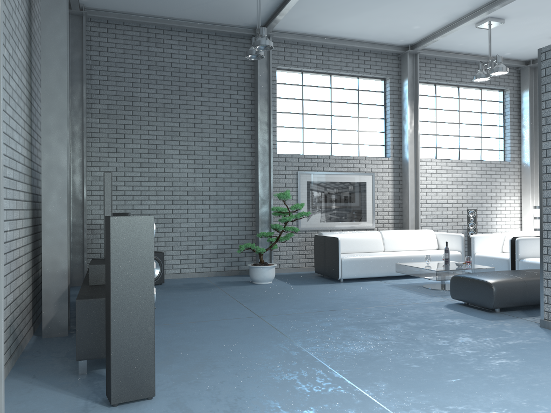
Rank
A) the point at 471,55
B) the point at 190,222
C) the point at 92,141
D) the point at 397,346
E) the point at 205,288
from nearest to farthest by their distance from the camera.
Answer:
the point at 397,346, the point at 205,288, the point at 92,141, the point at 190,222, the point at 471,55

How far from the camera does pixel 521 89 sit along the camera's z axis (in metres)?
9.61

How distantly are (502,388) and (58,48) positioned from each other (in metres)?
4.22

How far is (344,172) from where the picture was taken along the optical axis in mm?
8414

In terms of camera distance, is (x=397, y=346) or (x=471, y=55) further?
(x=471, y=55)

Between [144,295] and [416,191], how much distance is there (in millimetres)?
6857

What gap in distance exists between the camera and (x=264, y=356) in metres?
3.48

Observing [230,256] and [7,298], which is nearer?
[7,298]

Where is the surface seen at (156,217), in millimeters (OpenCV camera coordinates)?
(-1836, 171, 7382)

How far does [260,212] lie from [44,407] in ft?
17.1

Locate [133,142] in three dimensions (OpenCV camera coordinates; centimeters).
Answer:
(-216, -98, 728)

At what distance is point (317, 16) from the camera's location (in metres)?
7.27

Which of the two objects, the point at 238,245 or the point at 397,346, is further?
the point at 238,245

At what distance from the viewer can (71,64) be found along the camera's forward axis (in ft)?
22.3

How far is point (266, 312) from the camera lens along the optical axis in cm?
499

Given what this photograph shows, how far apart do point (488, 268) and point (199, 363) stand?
170 inches

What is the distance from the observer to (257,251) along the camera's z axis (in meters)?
6.79

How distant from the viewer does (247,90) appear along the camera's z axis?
787 centimetres

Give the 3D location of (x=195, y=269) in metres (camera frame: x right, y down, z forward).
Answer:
(-1.28, 1.00, 7.57)

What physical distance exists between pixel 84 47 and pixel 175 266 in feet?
11.4

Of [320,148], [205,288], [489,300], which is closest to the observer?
[489,300]

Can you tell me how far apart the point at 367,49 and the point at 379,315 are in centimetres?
535

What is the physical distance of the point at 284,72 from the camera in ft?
27.2
